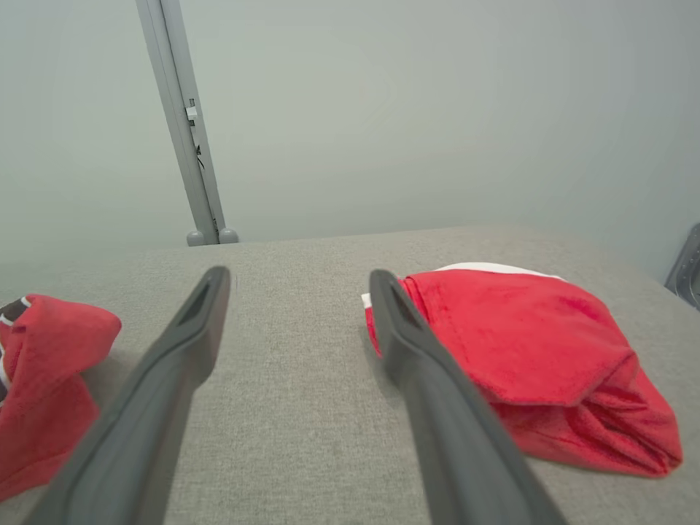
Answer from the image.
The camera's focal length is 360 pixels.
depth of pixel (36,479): 17.6 cm.
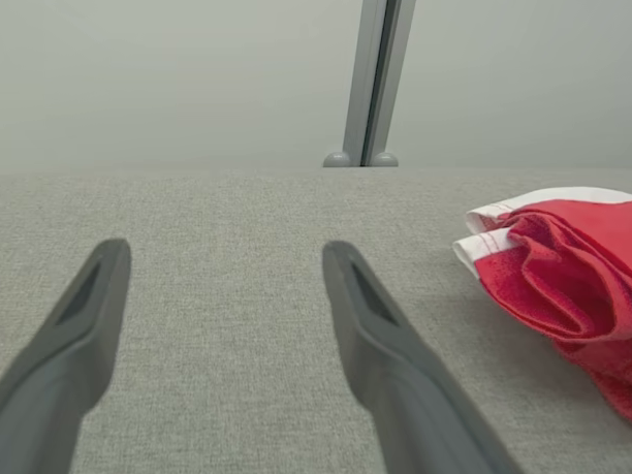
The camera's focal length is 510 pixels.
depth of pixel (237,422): 22.1 cm.
